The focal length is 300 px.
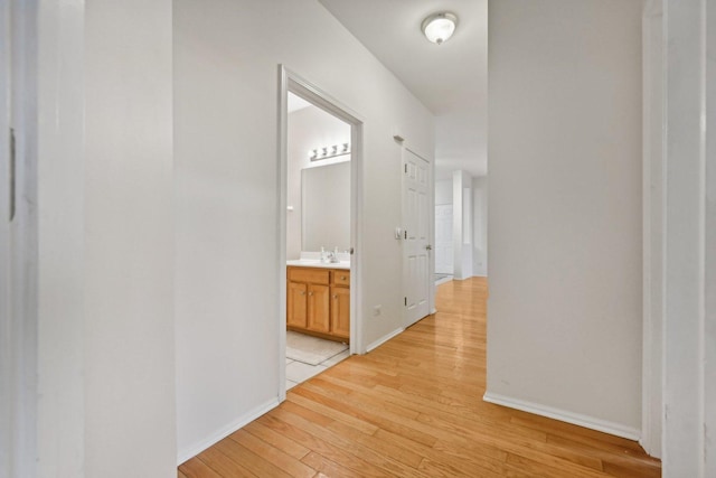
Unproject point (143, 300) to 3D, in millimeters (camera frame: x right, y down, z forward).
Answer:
(-616, 177, 873)

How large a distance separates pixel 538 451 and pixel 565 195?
131 cm

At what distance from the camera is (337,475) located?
129 cm

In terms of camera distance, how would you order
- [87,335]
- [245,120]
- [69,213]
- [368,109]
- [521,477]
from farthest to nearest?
[368,109]
[245,120]
[521,477]
[87,335]
[69,213]

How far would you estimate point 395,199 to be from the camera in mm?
3180

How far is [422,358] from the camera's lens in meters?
2.54

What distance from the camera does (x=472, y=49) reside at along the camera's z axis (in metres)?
2.77

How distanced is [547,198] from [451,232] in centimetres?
653

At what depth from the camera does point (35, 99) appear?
0.45 m

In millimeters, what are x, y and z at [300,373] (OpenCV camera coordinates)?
(-435, 1014, 2293)

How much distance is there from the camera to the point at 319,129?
12.4 feet

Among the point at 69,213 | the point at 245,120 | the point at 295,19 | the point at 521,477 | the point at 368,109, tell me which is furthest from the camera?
the point at 368,109

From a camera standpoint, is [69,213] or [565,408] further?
[565,408]

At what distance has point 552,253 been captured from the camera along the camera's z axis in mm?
1733

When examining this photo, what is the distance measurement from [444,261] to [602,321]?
6.80 metres

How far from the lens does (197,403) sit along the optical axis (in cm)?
144

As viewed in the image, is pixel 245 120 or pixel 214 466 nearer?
pixel 214 466

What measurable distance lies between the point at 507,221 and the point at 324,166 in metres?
2.46

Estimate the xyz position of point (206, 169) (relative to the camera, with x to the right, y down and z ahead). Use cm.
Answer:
(-75, -34, 150)

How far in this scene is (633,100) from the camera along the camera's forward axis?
1545 millimetres

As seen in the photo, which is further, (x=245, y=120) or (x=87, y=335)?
(x=245, y=120)

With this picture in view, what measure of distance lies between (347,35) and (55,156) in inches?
102

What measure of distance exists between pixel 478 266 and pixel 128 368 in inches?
330
